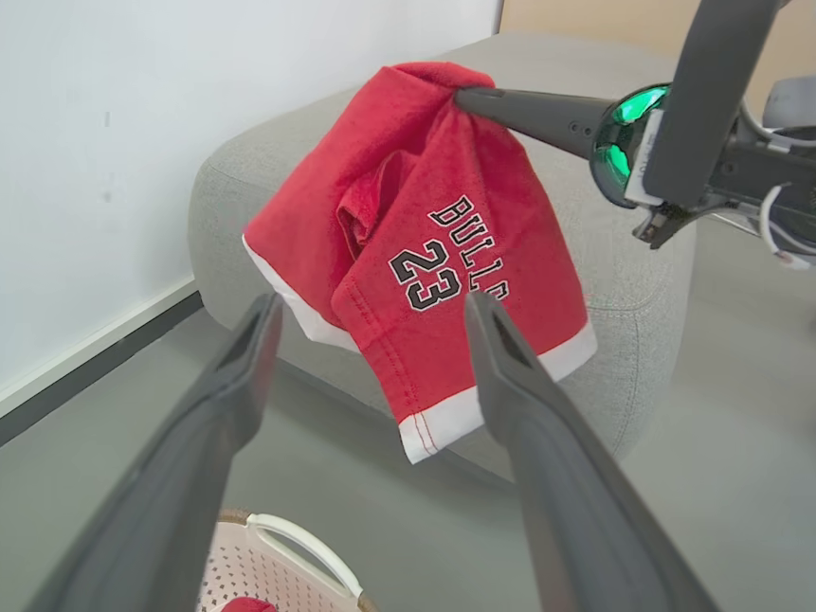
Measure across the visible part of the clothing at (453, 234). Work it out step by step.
Real size ≈ 16.2 cm
Opposite edges: (300, 324), (540, 184)
Apparent size = √((540 - 300)² + (324 - 184)²) = 278 px
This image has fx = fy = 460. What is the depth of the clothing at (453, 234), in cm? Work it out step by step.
Distance from the camera = focal length × real size / apparent size = 460 × 16.2 / 278 = 26.8 cm
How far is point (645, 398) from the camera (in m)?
0.398
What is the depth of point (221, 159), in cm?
52.6
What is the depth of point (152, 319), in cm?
70.1
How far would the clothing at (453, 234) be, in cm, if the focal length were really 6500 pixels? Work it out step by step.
Distance from the camera = focal length × real size / apparent size = 6500 × 16.2 / 278 = 378.8 cm
